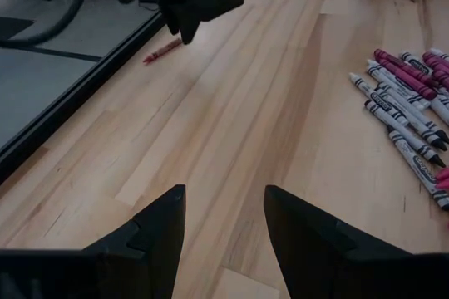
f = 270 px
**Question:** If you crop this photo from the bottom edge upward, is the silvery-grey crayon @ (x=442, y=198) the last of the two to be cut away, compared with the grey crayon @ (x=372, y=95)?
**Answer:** no

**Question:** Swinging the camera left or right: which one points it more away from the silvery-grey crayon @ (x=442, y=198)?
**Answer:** left

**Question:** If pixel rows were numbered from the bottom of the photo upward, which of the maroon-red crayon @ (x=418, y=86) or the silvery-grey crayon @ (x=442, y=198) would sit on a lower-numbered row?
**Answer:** the silvery-grey crayon

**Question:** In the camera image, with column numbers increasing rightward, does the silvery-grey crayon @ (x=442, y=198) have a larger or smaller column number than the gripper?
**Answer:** larger

